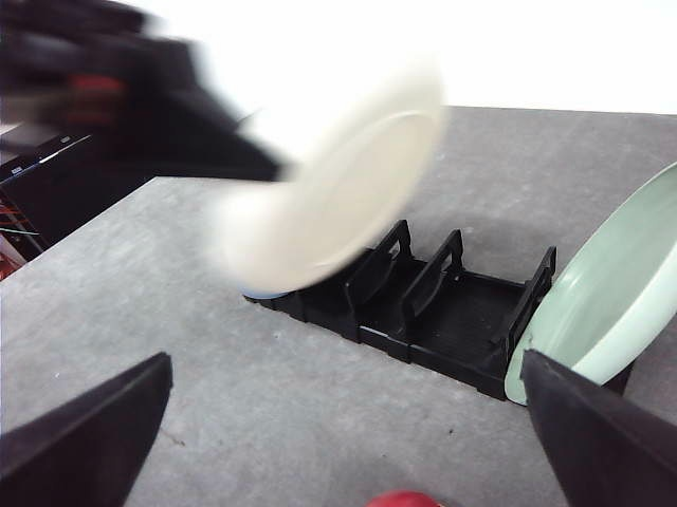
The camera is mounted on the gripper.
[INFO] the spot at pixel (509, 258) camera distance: 50.3cm.
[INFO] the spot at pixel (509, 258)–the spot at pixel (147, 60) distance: 40.7cm.
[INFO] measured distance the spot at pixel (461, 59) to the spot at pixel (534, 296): 49.2cm.
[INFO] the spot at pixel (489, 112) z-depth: 75.3cm.
